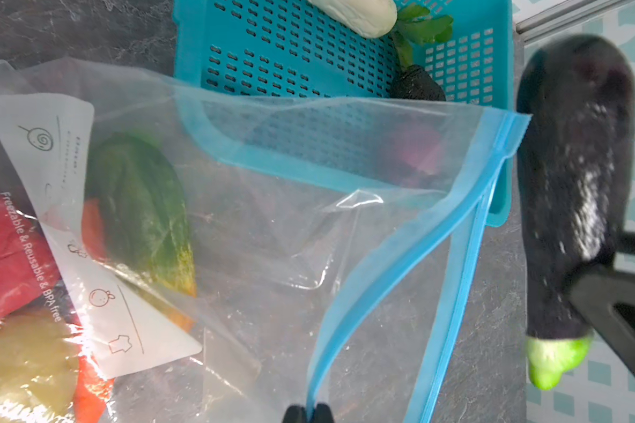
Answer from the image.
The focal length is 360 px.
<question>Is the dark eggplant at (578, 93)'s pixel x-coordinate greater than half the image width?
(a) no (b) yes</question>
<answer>b</answer>
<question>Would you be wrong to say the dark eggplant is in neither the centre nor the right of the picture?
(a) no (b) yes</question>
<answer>b</answer>
